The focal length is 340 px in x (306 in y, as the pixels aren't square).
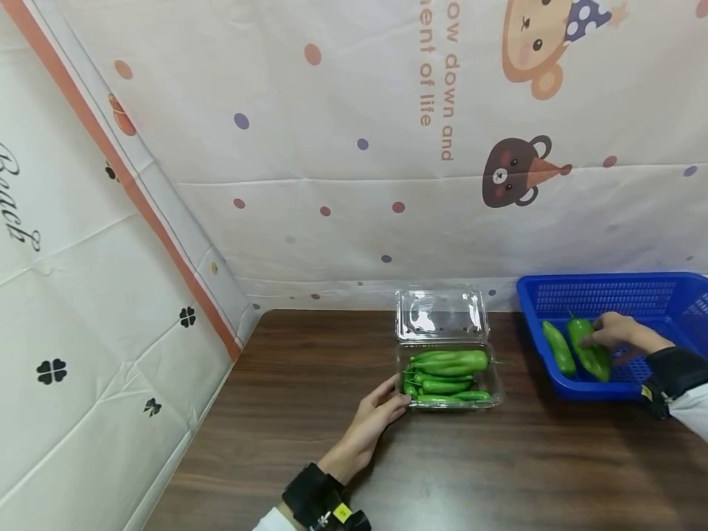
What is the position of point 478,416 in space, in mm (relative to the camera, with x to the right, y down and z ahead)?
(202, 271, 538)

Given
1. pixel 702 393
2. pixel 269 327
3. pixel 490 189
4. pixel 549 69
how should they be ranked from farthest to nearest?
1. pixel 269 327
2. pixel 490 189
3. pixel 549 69
4. pixel 702 393

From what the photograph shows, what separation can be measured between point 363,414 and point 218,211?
432mm

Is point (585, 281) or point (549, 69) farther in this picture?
point (585, 281)

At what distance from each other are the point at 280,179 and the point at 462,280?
396 mm

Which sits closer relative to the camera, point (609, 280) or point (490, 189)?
point (490, 189)

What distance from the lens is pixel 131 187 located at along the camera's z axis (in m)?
0.48

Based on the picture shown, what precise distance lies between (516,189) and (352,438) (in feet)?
1.48

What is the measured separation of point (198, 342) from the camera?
25.19 inches

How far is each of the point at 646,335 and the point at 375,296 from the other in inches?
18.40

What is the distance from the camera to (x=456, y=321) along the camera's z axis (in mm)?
649

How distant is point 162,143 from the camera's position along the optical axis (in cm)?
51.8

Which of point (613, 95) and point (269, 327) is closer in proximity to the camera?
point (613, 95)

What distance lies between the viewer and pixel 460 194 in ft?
1.65

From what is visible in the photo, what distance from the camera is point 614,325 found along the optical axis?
44.2 centimetres

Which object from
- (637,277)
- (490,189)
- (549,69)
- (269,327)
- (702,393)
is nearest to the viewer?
(702,393)

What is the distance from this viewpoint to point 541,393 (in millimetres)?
546

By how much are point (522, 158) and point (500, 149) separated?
3.8 cm

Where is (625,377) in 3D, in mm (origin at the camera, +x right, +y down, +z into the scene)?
(386, 177, 450)

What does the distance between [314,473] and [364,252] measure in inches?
14.86

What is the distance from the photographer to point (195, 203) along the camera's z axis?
1.958 feet

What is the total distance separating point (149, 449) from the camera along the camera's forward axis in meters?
0.56

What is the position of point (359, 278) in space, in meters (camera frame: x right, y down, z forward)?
(0.013, 0.028, 0.689)
